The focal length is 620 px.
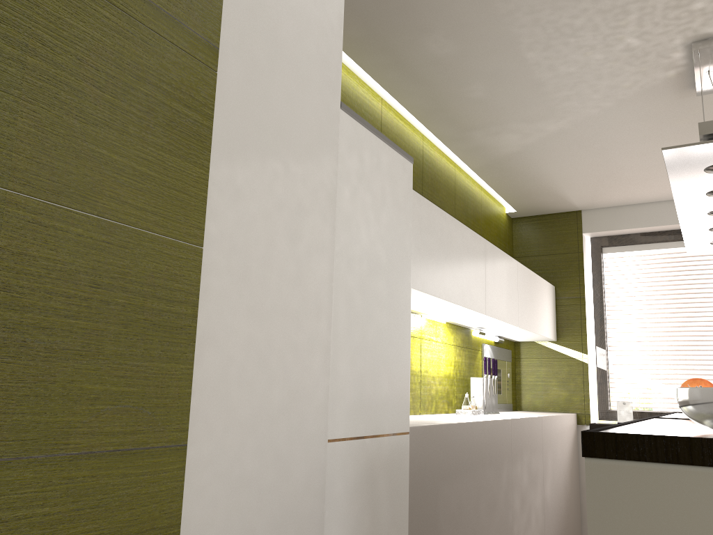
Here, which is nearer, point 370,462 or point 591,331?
point 370,462

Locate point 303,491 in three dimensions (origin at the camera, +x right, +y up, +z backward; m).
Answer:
(-0.14, -0.58, -1.60)

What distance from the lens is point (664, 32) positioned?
251cm

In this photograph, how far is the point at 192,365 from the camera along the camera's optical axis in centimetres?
129

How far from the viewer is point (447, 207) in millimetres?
3920

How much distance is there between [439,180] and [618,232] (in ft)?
6.08

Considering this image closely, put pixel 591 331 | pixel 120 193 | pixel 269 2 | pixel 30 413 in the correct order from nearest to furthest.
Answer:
pixel 30 413, pixel 120 193, pixel 269 2, pixel 591 331

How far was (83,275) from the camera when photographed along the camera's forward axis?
1.08 metres

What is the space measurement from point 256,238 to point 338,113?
23.1 inches

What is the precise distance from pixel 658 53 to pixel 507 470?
2.07 m

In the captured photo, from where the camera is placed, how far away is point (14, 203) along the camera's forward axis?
3.23ft

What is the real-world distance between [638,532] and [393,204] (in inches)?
50.7

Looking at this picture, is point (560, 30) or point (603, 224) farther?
point (603, 224)

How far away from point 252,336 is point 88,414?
1.52ft

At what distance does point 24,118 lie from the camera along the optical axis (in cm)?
101

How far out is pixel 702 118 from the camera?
3254mm

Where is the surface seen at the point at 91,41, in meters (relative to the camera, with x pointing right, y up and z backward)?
(-0.49, 0.41, -1.13)

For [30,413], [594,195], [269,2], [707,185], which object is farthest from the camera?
[594,195]

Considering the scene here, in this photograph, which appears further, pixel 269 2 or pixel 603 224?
pixel 603 224

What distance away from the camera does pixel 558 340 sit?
190 inches

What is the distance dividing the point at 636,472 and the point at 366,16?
1.93 m

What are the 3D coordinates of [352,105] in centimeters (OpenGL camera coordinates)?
(-2, 77, -295)

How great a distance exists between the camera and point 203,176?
1360mm
